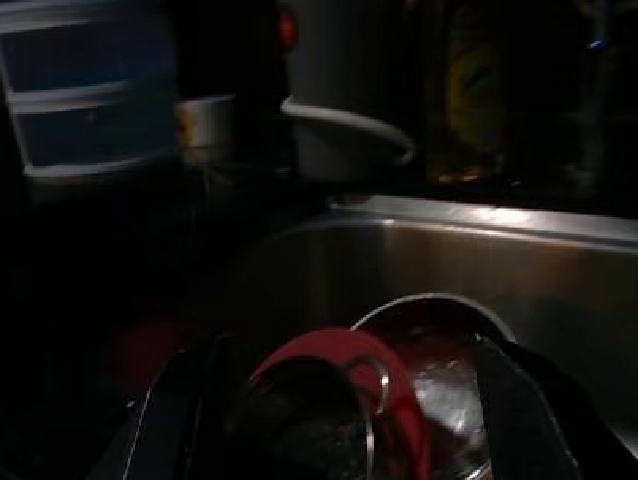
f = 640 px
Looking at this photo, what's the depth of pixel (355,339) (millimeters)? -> 469 mm.
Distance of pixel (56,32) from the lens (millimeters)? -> 757 mm.
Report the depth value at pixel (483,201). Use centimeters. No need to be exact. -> 58 cm.
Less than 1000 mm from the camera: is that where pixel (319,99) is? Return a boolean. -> True
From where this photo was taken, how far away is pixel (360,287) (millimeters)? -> 624 mm.
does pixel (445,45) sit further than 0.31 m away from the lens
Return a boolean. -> True
